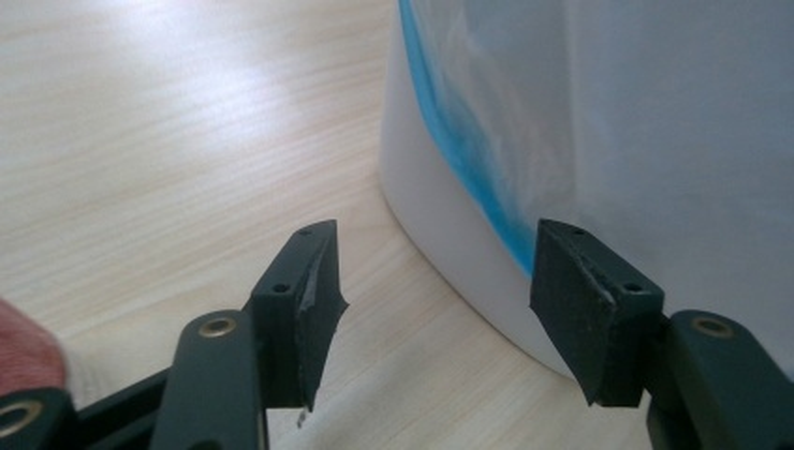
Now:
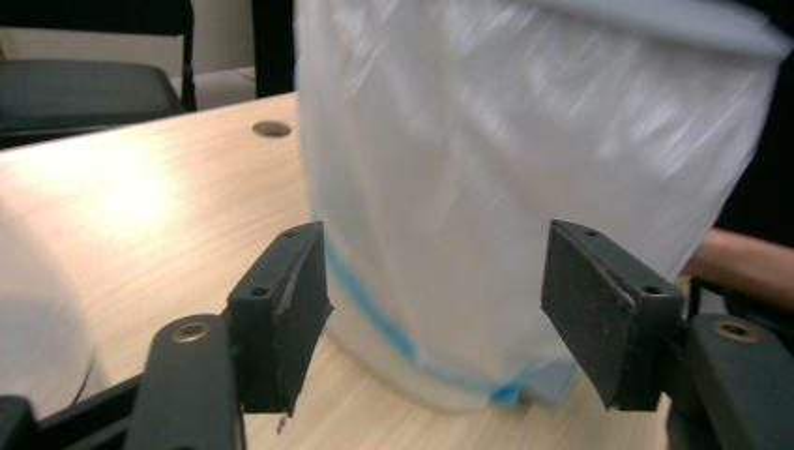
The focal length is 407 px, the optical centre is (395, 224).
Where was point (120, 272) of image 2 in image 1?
[138, 112]
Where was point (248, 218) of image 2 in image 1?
[312, 65]
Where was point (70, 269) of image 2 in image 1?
[77, 100]
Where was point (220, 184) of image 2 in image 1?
[282, 21]
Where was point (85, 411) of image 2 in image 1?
on the gripper
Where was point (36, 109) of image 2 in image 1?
out of view
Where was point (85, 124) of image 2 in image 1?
out of view
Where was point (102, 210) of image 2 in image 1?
[131, 36]
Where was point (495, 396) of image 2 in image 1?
hidden
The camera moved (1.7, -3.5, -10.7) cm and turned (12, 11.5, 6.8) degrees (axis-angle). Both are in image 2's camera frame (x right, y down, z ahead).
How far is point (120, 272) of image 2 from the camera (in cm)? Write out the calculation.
Match in image 1: (138, 112)
Lens distortion: small
Without the rotation = (138, 112) rotated by (-12, -11.5, -6.8) degrees = (7, 229)
Shift in x = 7 - 120 = -113 px
Pixels from centre = 7 - 395 = -388 px
Depth = (focal length * move right - pixels from centre * move ahead) / shift = (407 * 1.7 - (-388) * (-10.7)) / (-113) = (691.9 - 4151.6) / (-113) = -3459.7 / (-113) = 30.6 cm
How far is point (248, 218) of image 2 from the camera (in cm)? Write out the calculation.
Match in image 1: (312, 65)
Lens distortion: small
Without the rotation = (312, 65) rotated by (-12, -11.5, -6.8) degrees = (215, 166)
Shift in y = 166 - 218 = -52 px
Pixels from centre = 166 - 224 = -58 px
Depth = (focal length * move down - pixels from centre * move ahead) / shift = (407 * (-3.5) - (-58) * (-10.7)) / (-52) = (-1424.5 - 620.6) / (-52) = -2045.1 / (-52) = 39.3 cm
